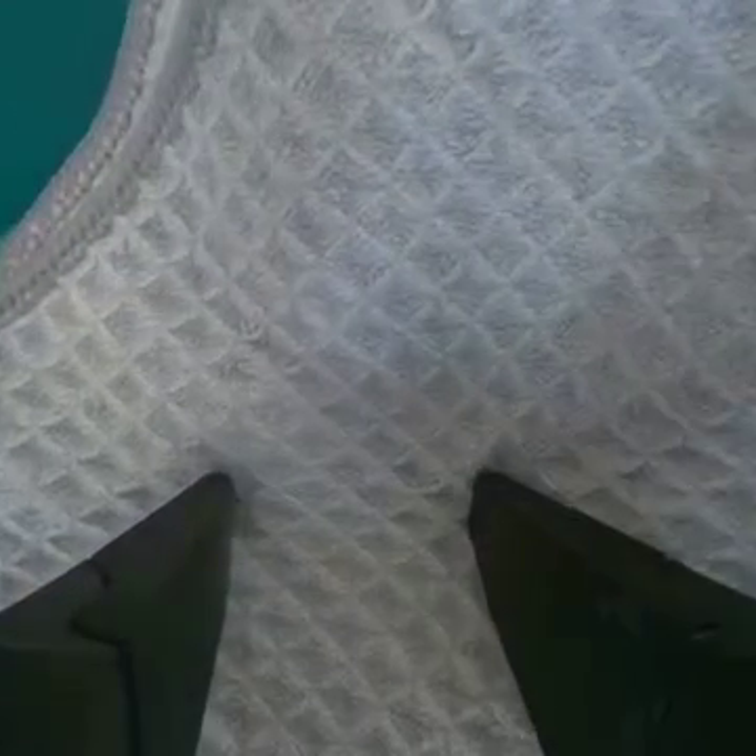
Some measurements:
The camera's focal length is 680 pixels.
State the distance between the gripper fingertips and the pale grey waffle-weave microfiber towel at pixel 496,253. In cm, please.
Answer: Approx. 4.4 centimetres.
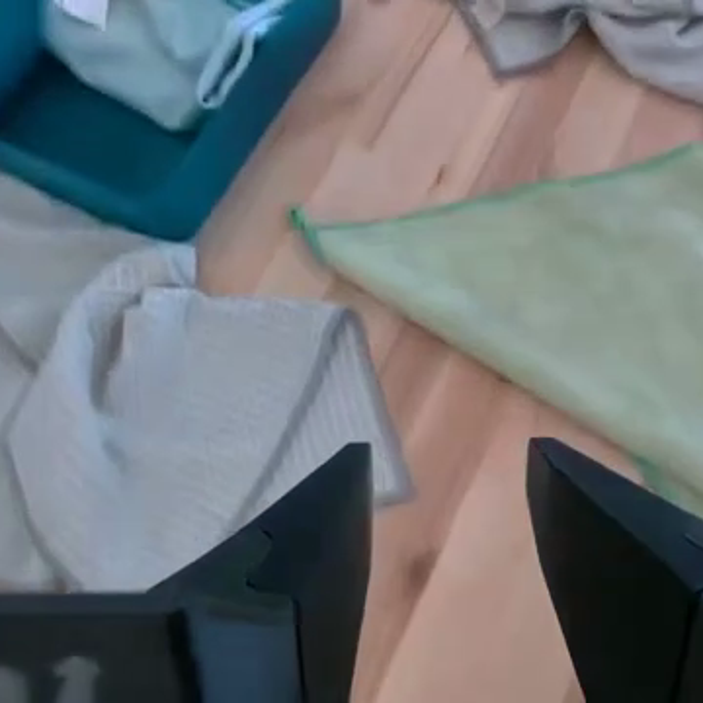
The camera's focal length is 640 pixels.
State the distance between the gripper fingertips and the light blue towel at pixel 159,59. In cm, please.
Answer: Approx. 43.7 centimetres.
